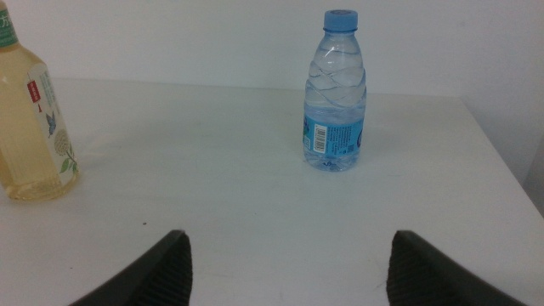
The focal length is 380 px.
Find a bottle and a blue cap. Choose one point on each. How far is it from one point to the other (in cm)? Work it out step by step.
Bottle: at (335, 99), depth ≈ 38.0 cm
Blue cap: at (341, 18), depth ≈ 34.8 cm
Offset in the image plane ≈ 6.8 cm
Depth offset = 38.0 - 34.8 = 3.2 cm
Straight-line distance = √(offset in the image plane² + depth offset²) = √(6.8² + 3.2²) = 7.5 cm
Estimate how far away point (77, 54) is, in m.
0.666
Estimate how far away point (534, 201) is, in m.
0.643
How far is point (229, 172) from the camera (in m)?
0.429
